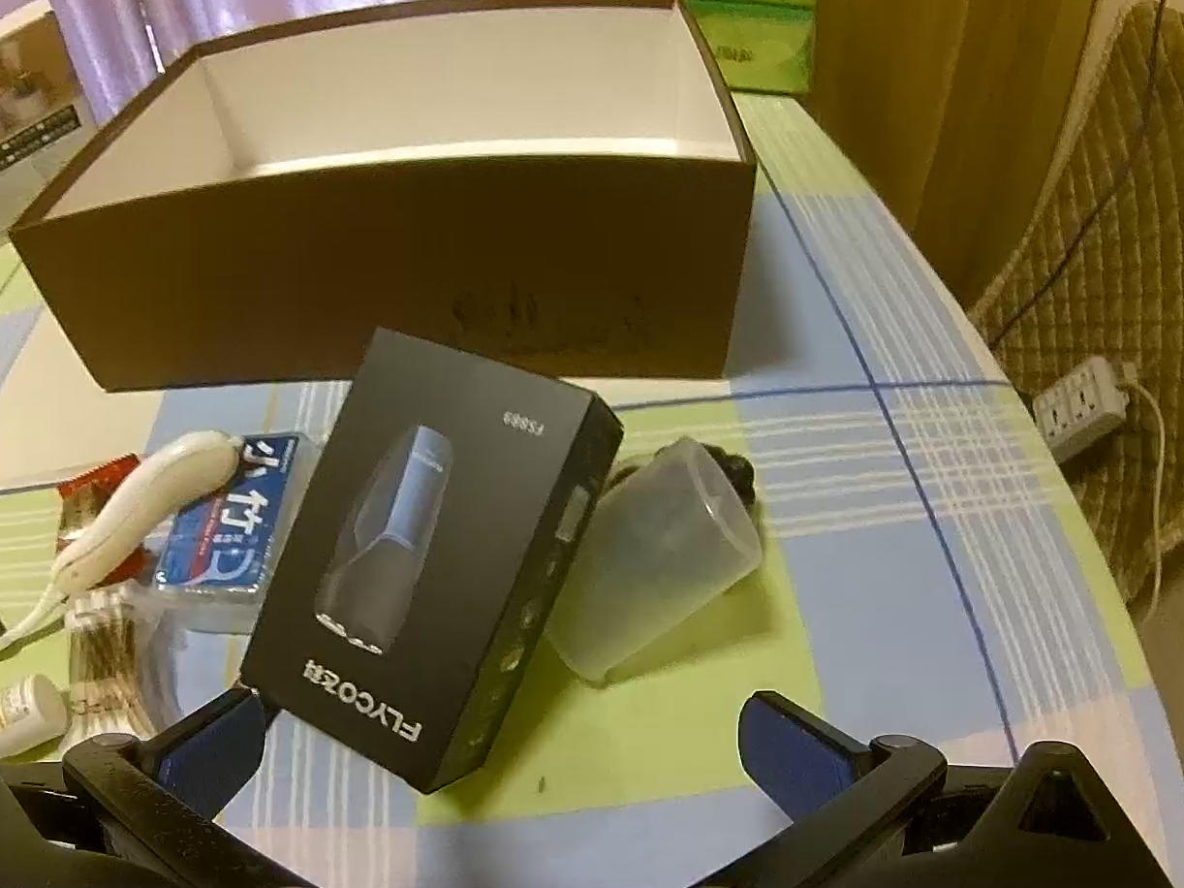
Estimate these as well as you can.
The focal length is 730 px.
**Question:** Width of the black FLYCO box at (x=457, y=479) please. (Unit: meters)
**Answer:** approx. 0.085 m

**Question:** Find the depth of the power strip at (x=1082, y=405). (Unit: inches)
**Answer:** approx. 21.7 in

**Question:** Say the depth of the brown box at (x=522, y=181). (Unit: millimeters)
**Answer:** approx. 249 mm

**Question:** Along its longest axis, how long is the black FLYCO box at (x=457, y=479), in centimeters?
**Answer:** approx. 12.4 cm

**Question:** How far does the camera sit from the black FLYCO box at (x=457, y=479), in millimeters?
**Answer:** approx. 211 mm

